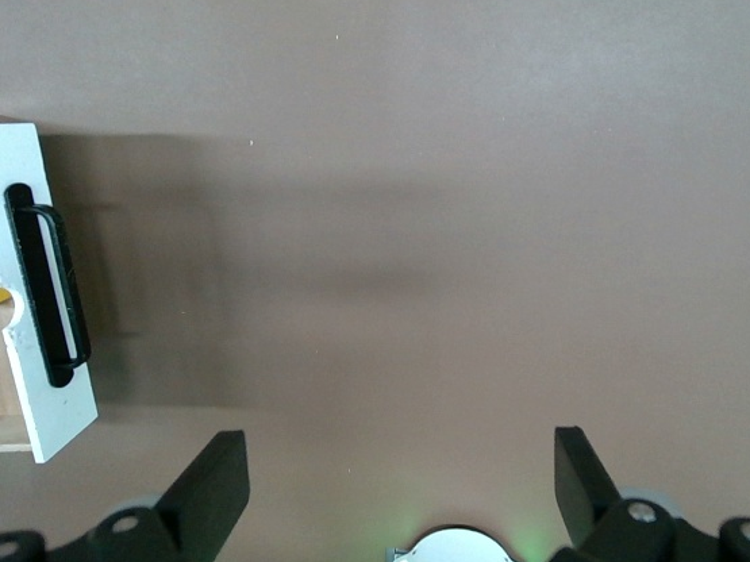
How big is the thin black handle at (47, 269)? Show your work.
Real span: about 20.0 cm
Endpoints: (28, 185), (72, 377)
Span in pixels = sqrt((72 - 28)^2 + (377 - 185)^2) = 197 px
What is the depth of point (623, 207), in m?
0.580
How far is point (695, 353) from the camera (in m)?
0.617
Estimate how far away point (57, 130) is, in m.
0.618
